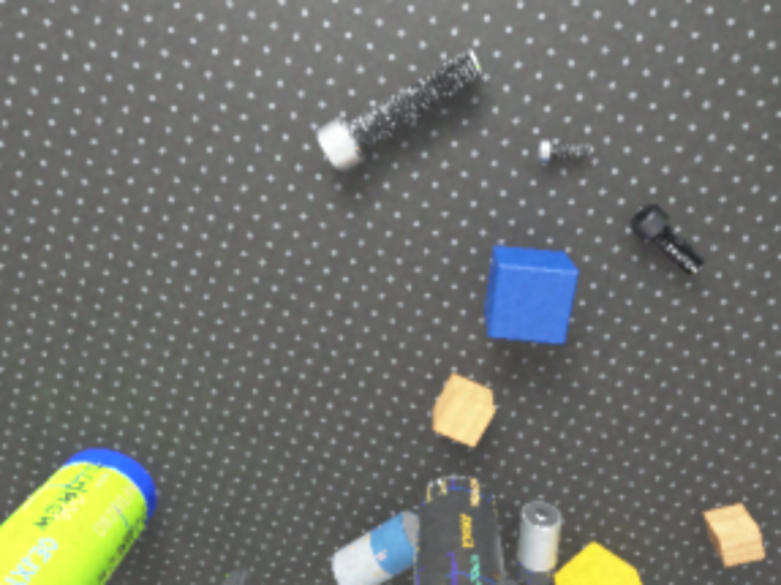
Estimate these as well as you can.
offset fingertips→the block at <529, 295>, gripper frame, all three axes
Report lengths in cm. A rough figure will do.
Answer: 7 cm right, then 2 cm up, then 17 cm forward
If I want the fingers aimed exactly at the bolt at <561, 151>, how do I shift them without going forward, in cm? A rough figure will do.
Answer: 8 cm right, then 8 cm up
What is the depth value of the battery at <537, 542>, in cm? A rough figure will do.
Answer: ~37 cm
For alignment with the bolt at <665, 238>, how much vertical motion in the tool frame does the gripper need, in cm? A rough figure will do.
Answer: 4 cm up
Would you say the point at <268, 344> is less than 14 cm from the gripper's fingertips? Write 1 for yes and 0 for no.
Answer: 0
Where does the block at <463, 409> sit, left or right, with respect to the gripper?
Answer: Right
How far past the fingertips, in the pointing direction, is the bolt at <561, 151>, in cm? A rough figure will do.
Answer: ~20 cm
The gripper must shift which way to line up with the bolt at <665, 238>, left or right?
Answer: Right
